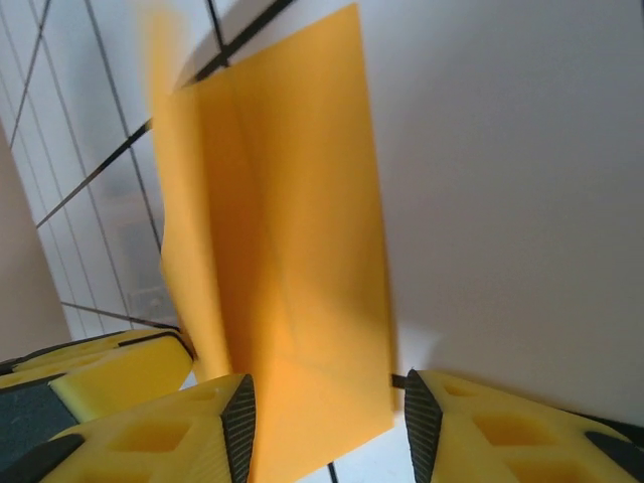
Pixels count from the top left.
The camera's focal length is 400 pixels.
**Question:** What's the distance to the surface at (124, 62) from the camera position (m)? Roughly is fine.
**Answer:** 0.18 m

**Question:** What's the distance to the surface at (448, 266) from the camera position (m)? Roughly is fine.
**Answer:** 0.08 m

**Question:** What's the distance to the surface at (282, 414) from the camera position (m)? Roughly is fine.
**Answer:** 0.15 m

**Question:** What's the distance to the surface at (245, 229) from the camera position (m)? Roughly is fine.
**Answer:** 0.14 m

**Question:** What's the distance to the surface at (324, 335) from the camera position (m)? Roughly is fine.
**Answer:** 0.12 m

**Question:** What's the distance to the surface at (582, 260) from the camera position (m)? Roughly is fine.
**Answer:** 0.07 m

